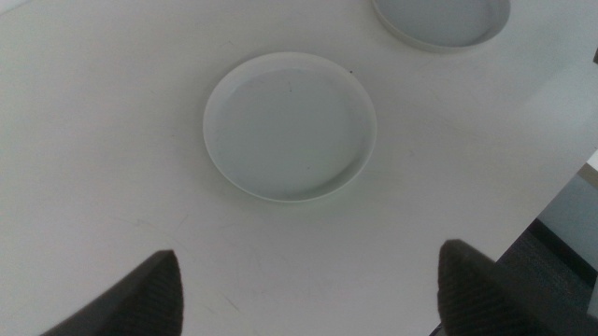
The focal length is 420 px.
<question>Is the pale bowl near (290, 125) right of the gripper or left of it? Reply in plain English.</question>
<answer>I'm going with left.</answer>
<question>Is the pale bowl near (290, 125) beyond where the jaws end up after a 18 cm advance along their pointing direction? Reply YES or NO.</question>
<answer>YES</answer>
